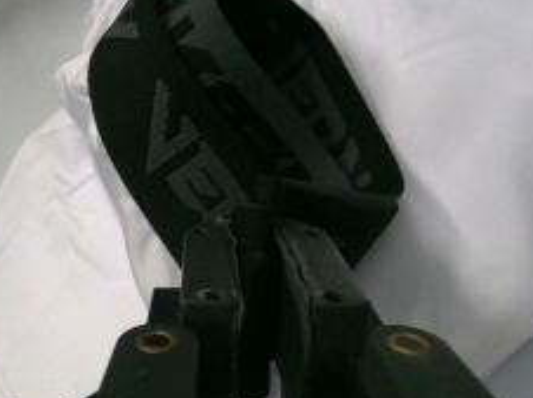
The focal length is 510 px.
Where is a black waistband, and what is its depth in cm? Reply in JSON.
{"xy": [237, 121], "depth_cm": 13.7}
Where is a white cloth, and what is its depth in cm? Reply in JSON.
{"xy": [517, 48], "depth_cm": 13.9}
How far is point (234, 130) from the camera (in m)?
0.135
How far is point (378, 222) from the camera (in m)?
0.132
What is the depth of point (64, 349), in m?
0.185
